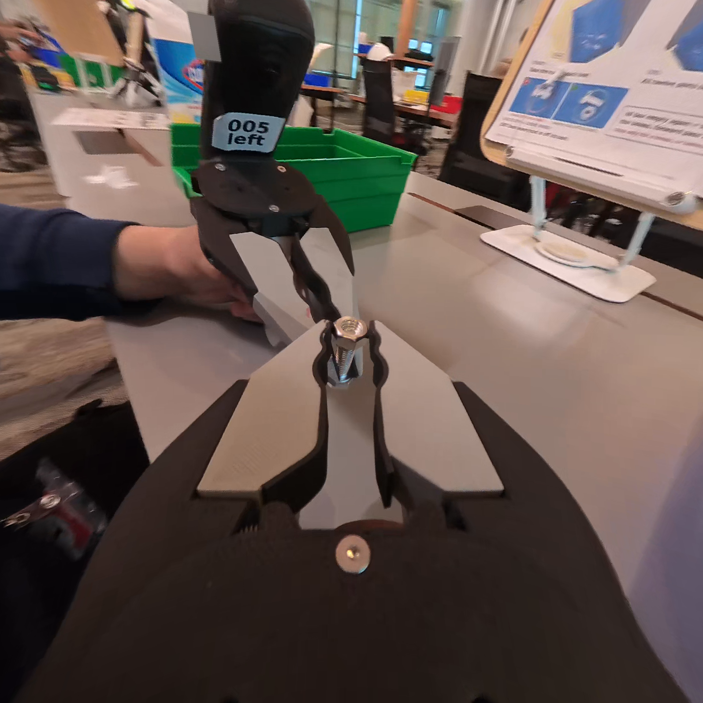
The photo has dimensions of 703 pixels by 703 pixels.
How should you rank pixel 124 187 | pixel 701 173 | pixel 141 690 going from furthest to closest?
pixel 124 187
pixel 701 173
pixel 141 690

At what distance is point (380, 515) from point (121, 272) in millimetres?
269

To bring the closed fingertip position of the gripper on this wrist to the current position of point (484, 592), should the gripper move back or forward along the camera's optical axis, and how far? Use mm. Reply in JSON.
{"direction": "back", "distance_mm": 107}

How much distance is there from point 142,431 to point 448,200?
695 millimetres

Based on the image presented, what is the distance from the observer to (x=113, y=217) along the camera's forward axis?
1.333 ft

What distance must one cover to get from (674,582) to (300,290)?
276mm

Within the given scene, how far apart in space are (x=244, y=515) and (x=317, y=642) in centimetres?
2.6

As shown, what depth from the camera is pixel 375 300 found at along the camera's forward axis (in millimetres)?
329

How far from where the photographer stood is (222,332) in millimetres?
264

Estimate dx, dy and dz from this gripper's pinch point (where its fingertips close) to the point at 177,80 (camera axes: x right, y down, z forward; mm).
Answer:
(-352, -532, 442)

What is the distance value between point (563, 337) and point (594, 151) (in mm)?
221

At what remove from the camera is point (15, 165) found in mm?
2576

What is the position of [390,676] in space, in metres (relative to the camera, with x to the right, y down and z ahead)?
(0.005, 0.042, 0.038)

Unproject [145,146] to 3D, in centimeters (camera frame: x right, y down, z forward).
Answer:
(-49.0, -48.8, 70.2)

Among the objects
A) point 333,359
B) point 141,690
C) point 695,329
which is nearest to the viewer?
point 141,690

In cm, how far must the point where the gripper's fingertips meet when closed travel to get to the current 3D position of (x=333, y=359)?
2.2

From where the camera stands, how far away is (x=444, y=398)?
0.289ft

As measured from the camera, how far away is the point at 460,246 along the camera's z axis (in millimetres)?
468

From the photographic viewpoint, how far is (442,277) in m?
0.388

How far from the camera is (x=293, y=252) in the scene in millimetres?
191

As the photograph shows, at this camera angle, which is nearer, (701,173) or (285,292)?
(285,292)

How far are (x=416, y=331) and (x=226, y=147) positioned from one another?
8.33 inches

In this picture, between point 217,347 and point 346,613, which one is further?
point 217,347

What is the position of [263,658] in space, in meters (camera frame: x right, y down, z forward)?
(-0.012, 0.041, 0.039)

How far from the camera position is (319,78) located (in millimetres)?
3752

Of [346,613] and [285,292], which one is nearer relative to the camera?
[346,613]

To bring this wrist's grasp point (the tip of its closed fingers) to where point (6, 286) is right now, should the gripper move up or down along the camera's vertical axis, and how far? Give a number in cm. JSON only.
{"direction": "up", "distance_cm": 3.4}
